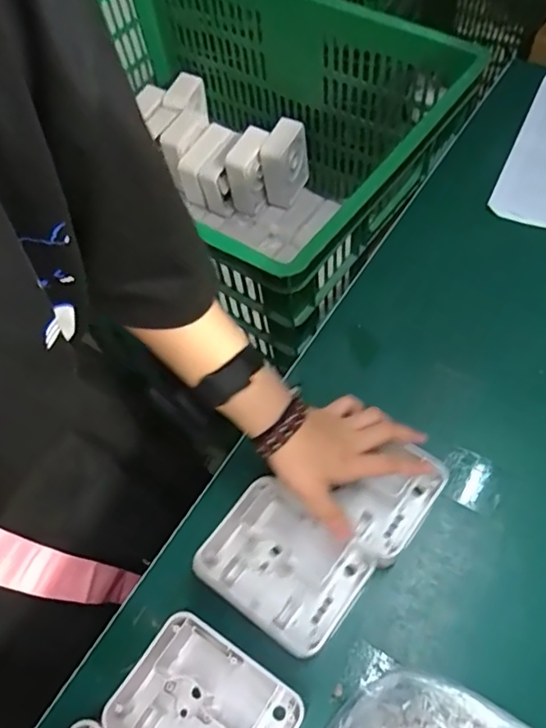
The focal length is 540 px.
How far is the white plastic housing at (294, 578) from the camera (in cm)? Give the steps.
Endpoints: (225, 517), (345, 617)
Real size: about 13.4 cm
Size in pixels = sqrt((345 - 225)^2 + (617 - 517)^2) = 156 px
Depth = focal length * real size / size in pixels = 540 * 13.4 / 156 = 46.4 cm
